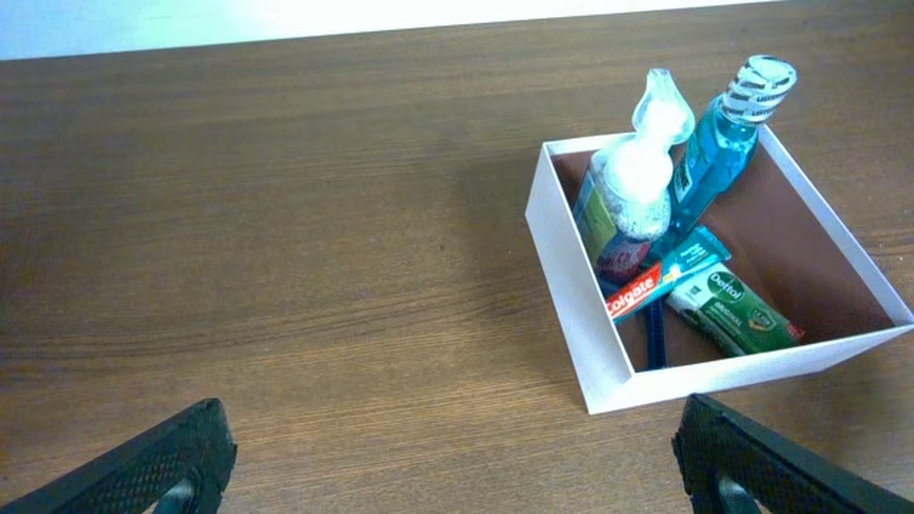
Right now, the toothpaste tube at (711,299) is 336 millimetres from the gripper tips.
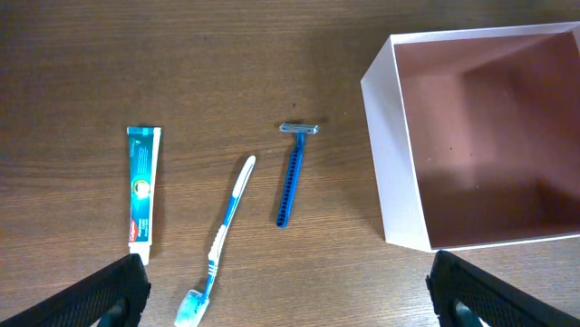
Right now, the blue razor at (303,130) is 241 millimetres from the gripper tips.
